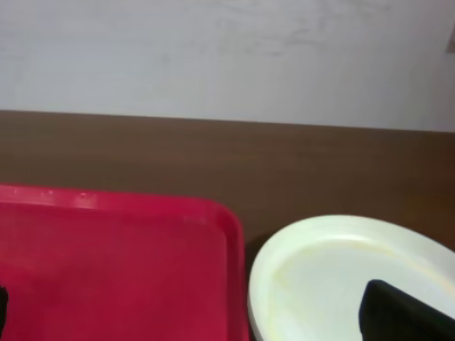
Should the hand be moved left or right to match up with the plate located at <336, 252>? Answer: right
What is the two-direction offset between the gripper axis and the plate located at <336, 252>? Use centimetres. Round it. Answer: 14 centimetres right and 14 centimetres down
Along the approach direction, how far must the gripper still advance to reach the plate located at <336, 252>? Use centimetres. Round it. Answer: 19 centimetres
